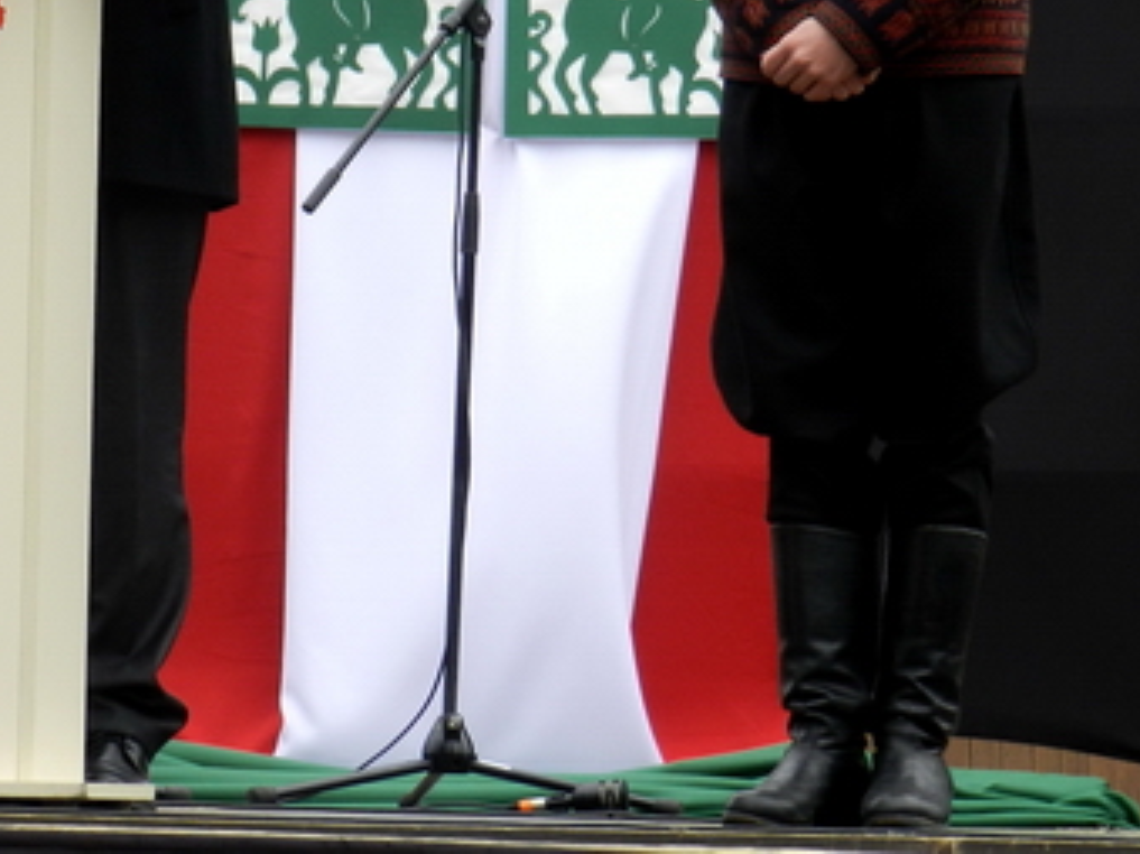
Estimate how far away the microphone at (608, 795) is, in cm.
872.0
